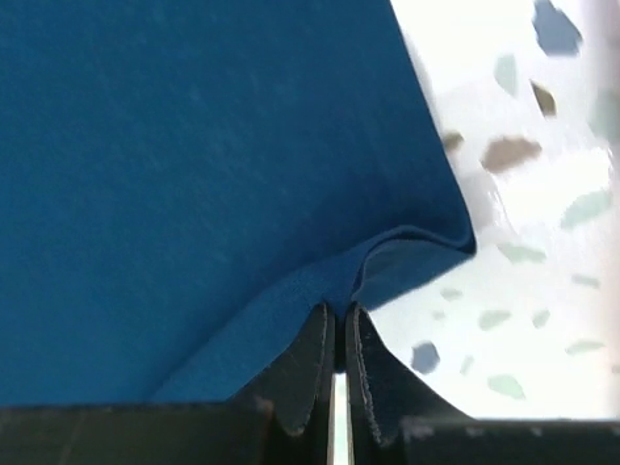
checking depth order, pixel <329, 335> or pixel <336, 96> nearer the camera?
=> Pixel <329, 335>.
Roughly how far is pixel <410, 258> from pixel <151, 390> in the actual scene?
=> ~6.0 in.
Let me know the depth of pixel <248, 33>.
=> ~7.6 in.
